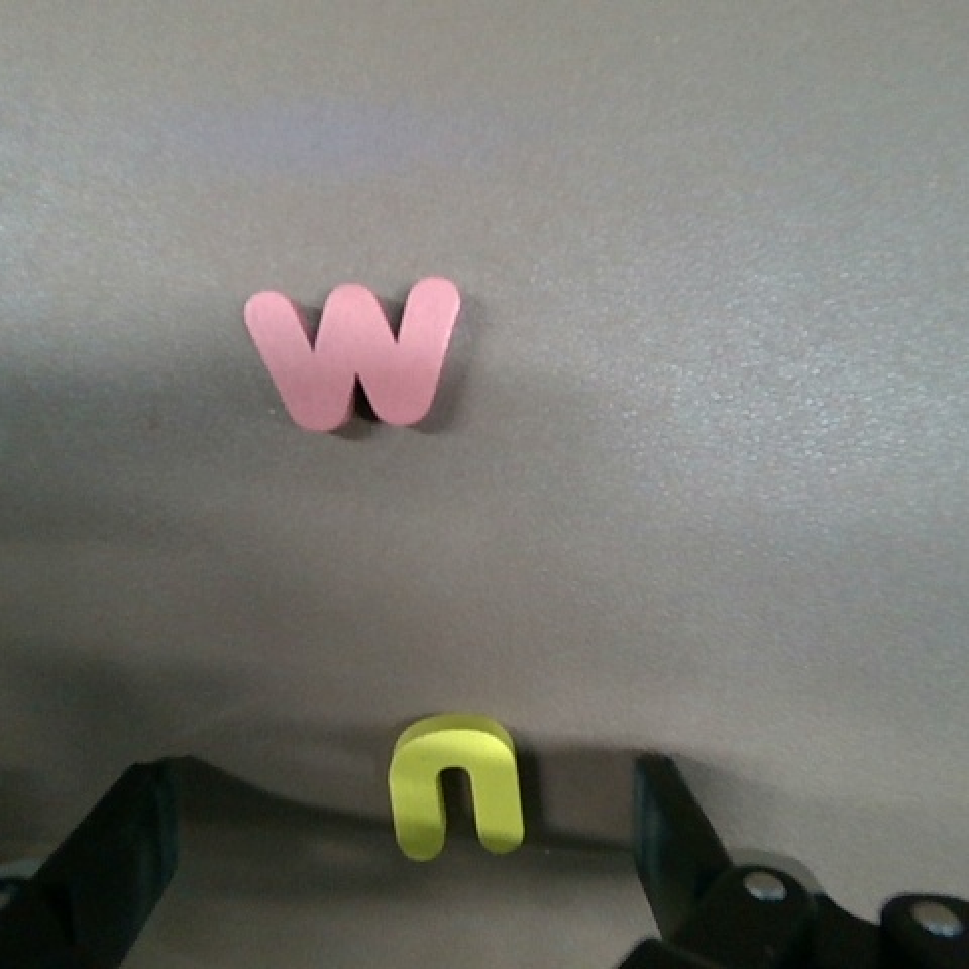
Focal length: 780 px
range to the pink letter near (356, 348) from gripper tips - 9.0cm
